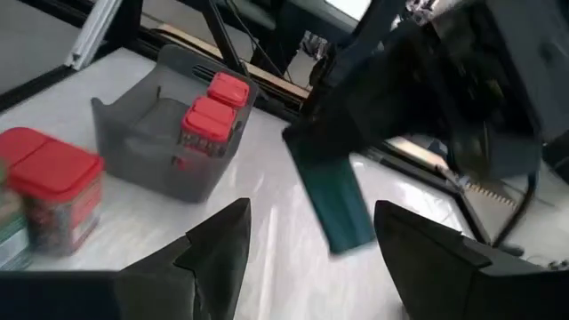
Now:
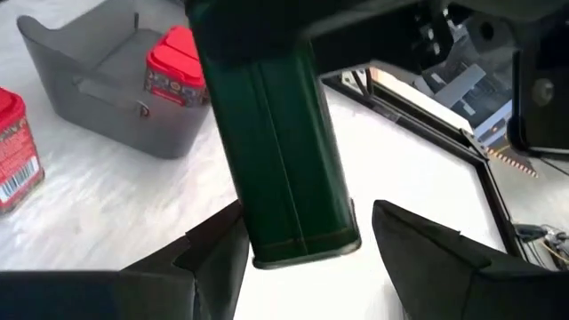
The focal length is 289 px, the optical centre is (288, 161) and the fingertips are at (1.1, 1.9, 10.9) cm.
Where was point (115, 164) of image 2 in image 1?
[152, 209]
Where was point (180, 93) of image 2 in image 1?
[206, 147]
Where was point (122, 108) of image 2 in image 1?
[159, 160]
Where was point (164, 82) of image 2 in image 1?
[194, 139]
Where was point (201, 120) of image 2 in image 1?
[222, 167]
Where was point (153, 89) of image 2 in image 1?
[185, 145]
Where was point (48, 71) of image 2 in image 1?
[106, 136]
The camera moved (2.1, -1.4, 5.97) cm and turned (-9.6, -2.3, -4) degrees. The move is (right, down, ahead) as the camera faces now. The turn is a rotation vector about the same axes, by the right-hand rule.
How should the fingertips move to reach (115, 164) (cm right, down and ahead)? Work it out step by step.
In image 1: (152, 209)
Lens distortion: small
Corrected for the turn = (152, 209) rotated by (9.6, 2.3, 4) degrees = (166, 151)
Disparity in x = 166 - 115 = 51 px
Pixels from centre = 166 - 288 = -122 px
Depth = (focal length × move right - pixels from centre × move ahead) / disparity = (289 × 2.1 - (-122) × 5.97) / 51 = (606.9 - (-728.34)) / 51 = 1335.24 / 51 = 26.2 cm
Right of the camera ≈ -15.9 cm
Down from the camera ≈ 0.3 cm
Offset = (right, down, depth) - fingertips = (-15.9, 0.3, 26.2) - (1.1, 1.9, 10.9) = (-17.0, -1.6, 15.3) cm
Between the fingers? no
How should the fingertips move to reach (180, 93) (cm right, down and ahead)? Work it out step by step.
In image 1: (206, 147)
Lens distortion: small
Corrected for the turn = (206, 147) rotated by (9.6, 2.3, 4) degrees = (220, 93)
Disparity in x = 220 - 180 = 40 px
Pixels from centre = 220 - 288 = -68 px
Depth = (focal length × move right - pixels from centre × move ahead) / disparity = (289 × 2.1 - (-68) × 5.97) / 40 = (606.9 - (-405.96)) / 40 = 1012.86 / 40 = 25.3 cm
Right of the camera = (x - centre x) × depth / focal length = (180 - 288) × 25.3 / 289 = -9.5 cm
Down from the camera = (y - centre y) × depth / focal length = (93 - 161) × 25.3 / 289 = -6.0 cm
Offset = (right, down, depth) - fingertips = (-9.5, -6.0, 25.3) - (1.1, 1.9, 10.9) = (-10.6, -7.9, 14.4) cm
Between the fingers? no
